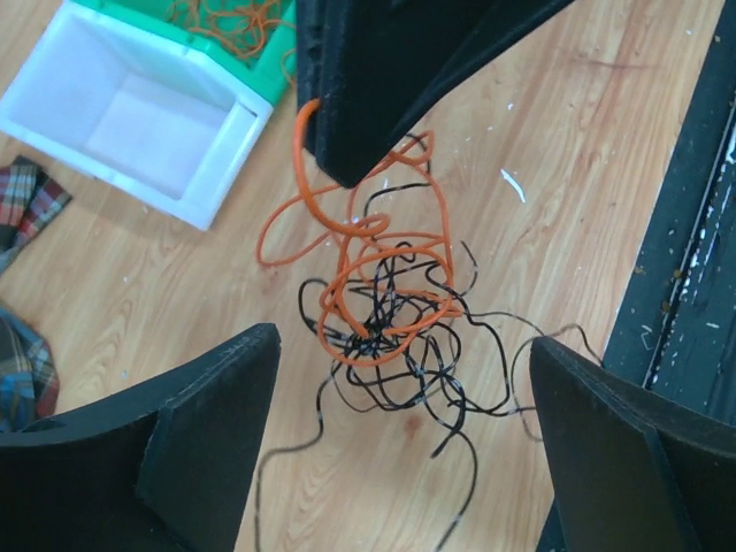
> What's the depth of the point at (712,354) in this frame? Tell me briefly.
It's 13.7 inches away.
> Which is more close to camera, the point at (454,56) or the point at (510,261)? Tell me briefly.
Should be the point at (454,56).
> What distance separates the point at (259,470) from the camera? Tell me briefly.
Somewhere near 15.5 inches.
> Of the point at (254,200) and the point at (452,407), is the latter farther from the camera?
no
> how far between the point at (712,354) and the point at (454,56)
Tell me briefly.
The distance is about 14.2 inches.
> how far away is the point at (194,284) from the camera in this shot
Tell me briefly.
That's 17.2 inches.
